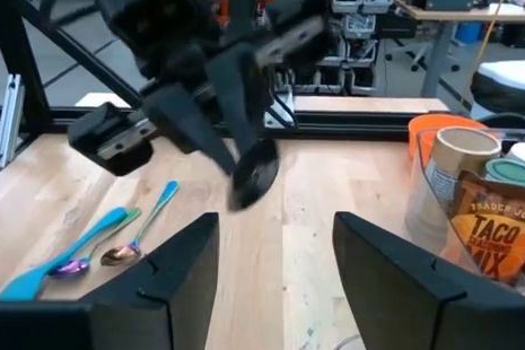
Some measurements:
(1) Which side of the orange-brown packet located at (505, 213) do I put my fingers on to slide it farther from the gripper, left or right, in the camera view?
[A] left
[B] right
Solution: A
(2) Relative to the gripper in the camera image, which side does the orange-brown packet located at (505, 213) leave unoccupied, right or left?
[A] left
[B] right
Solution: A
